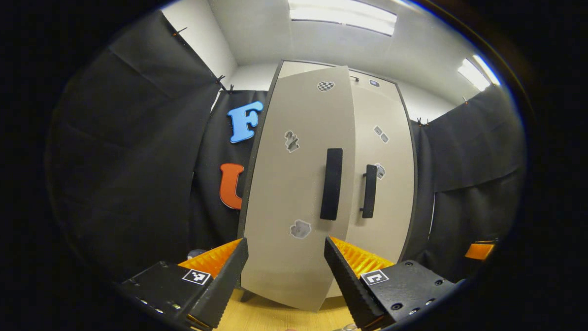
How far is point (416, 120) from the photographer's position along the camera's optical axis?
94.4 cm

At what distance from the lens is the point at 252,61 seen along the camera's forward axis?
1.737m

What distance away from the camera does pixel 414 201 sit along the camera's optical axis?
0.359 meters

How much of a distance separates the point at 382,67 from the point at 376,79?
1.659 m

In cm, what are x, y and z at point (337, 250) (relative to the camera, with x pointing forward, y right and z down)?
(11.0, 3.7, 8.1)

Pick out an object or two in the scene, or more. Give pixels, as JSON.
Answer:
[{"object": "worktop", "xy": [269, 320]}]

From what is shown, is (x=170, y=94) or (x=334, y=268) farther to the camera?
(x=170, y=94)

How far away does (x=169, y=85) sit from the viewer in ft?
1.690

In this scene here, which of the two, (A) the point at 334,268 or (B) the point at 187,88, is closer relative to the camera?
(A) the point at 334,268

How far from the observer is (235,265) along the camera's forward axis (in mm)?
94

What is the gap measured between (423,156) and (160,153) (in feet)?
5.301

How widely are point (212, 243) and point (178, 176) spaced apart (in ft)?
1.767

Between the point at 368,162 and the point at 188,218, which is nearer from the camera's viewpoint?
the point at 368,162

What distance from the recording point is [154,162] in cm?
53.8

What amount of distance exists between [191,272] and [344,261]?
0.341 feet

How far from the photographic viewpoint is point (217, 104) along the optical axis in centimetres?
104.1

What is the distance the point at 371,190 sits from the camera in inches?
12.29

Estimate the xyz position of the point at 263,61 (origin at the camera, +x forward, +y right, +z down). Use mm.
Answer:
(1732, -405, -1672)
